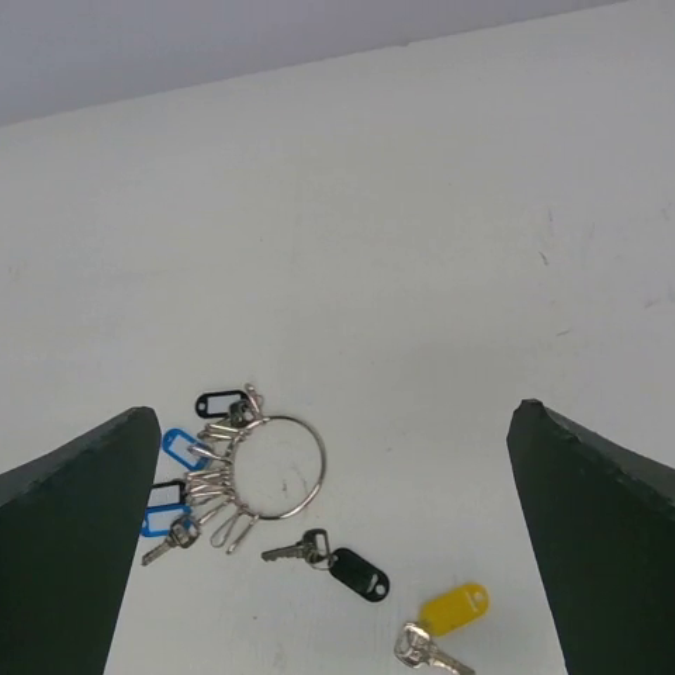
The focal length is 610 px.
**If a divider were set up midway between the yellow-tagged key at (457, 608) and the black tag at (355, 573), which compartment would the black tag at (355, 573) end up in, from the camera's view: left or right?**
left

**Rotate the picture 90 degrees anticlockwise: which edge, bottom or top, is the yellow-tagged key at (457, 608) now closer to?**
top

